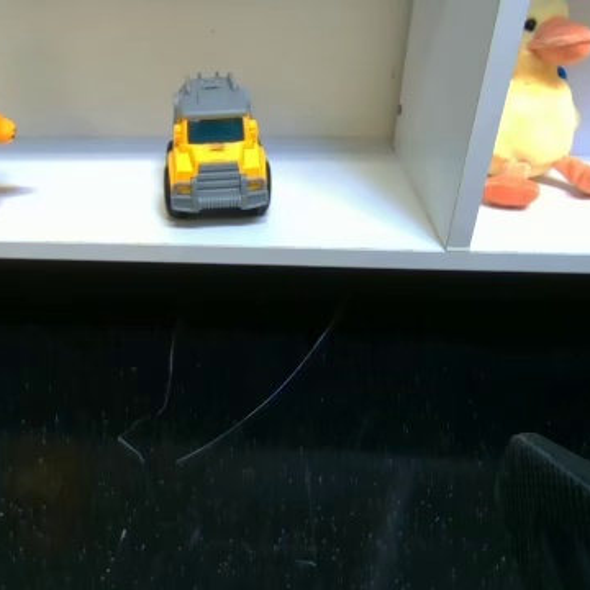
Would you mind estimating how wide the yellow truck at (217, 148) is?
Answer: around 5.3 cm
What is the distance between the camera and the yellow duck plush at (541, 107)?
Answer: around 32.3 cm
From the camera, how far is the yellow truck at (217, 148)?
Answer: around 30.1 cm
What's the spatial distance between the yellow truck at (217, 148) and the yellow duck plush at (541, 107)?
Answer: around 20.3 cm
